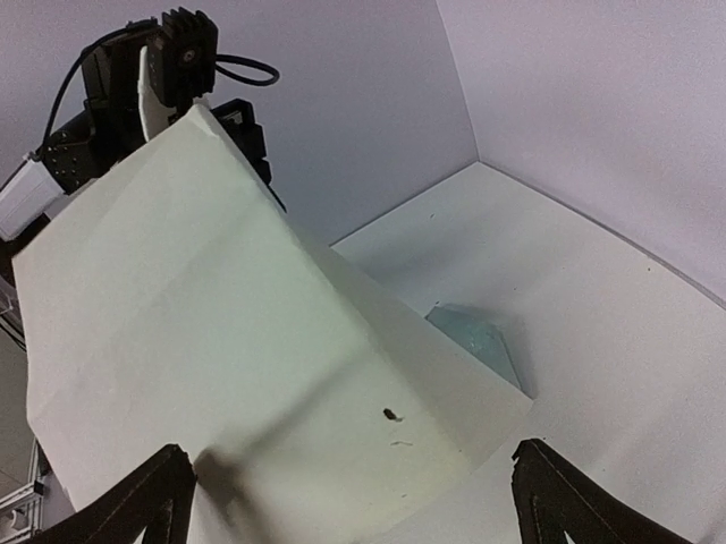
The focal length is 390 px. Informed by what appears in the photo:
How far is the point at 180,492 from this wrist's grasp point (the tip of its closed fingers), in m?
0.05

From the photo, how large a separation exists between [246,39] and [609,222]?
27.54 inches

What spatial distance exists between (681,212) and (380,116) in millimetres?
566

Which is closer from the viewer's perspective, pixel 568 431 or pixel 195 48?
pixel 195 48

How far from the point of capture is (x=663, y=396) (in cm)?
35.9

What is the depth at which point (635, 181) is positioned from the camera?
0.48 m

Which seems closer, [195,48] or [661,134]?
[195,48]

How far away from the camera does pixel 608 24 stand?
0.37m

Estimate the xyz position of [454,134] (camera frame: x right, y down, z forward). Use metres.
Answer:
(0.221, -0.309, 0.813)

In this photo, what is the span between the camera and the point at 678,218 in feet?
1.42

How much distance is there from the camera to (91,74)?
8.97 inches

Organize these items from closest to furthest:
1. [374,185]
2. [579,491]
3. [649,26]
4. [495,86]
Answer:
[579,491]
[649,26]
[495,86]
[374,185]

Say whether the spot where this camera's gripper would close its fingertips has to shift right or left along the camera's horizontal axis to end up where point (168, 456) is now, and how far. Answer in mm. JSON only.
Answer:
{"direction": "left", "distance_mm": 47}

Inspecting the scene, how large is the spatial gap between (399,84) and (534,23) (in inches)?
11.79

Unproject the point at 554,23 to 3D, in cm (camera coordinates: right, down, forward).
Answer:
(29.7, -37.2, 44.7)

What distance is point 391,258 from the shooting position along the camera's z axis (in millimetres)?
731

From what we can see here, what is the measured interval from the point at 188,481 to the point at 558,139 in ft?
2.32

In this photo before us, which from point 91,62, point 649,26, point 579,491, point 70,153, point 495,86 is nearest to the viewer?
point 579,491

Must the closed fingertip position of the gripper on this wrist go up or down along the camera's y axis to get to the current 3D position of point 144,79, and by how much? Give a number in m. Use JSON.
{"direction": "up", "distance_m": 0.162}

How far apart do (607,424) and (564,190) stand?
452mm

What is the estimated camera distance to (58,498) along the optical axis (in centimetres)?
55.8

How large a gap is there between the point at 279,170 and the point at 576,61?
0.55m

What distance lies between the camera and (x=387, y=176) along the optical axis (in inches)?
31.64

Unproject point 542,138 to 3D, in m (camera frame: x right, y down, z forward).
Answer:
(0.345, -0.246, 0.633)

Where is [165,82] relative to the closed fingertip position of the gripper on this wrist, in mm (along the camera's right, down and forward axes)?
(-101, -155, 82)

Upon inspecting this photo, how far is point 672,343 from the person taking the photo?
0.40 m
